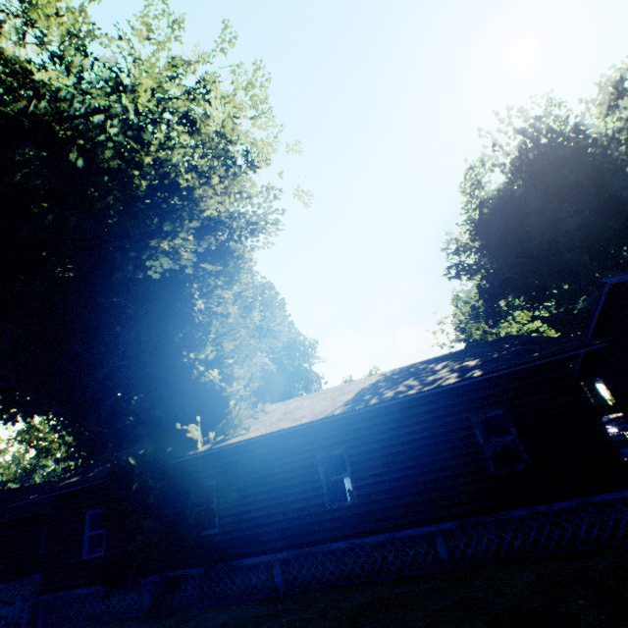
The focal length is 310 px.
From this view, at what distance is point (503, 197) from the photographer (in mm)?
25391

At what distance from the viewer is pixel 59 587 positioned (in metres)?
11.9

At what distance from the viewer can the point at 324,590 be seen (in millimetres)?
9117

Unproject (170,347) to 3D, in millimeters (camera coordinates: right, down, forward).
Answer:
(-6048, 1424, 13211)

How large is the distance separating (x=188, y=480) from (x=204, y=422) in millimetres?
2578

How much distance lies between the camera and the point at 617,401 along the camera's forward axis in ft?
43.1

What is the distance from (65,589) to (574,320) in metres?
77.3

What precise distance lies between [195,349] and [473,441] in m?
10.6

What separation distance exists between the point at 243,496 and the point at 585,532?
404 inches

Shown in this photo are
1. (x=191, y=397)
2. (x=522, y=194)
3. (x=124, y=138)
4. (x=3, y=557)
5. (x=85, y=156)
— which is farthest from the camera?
(x=522, y=194)

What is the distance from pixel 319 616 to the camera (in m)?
7.54

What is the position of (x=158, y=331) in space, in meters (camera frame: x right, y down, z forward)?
(-6.34, 0.70, 12.80)

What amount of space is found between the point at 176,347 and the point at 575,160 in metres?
23.8

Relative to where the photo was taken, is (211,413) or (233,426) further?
(211,413)

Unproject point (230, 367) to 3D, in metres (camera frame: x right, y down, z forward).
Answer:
(-3.54, 2.26, 13.24)

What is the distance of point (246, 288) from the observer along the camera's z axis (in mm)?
16922

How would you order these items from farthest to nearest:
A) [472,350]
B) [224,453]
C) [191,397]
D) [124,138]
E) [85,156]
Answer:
[472,350]
[191,397]
[224,453]
[85,156]
[124,138]

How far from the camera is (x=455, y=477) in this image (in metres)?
9.07

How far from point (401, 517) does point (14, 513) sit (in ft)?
79.6

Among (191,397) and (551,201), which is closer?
(191,397)

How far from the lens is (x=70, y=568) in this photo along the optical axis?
39.5 feet

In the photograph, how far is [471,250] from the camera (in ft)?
122
